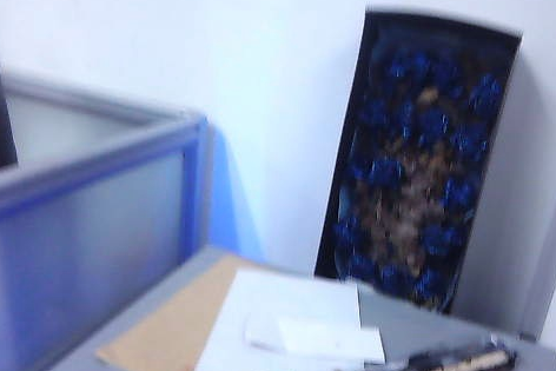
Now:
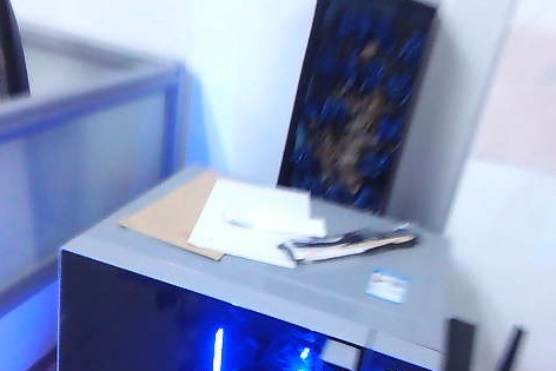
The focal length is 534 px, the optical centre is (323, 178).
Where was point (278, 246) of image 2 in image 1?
out of view
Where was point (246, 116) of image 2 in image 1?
[279, 175]
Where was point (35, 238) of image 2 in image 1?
[15, 346]
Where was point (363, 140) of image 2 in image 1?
[424, 207]
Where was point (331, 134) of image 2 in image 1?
[383, 200]
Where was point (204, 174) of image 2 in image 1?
[223, 262]
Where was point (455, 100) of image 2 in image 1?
[540, 153]
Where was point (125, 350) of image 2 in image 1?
out of view
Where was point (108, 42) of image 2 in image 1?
[121, 95]
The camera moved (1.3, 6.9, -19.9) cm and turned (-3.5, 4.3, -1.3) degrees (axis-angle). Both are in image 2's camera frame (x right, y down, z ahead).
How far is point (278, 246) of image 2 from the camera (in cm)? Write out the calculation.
In image 1: out of view, so can't triangulate
Depth ≈ 69.6 cm
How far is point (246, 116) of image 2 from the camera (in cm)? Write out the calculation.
In image 1: (279, 175)
Lens distortion: small
Without the rotation = (279, 175) rotated by (3.5, -4.3, 1.3) degrees = (239, 141)
Disparity in y = 141 − 116 = 25 px
Pixels from centre = 141 − 178 = -37 px
Depth = (focal length × move down − pixels from centre × move ahead) ÷ disparity = (534 × 6.9 − (-37) × (-19.9)) ÷ 25 = (3684.6 − 736.3) ÷ 25 = 2948.3 ÷ 25 = 117.9 cm
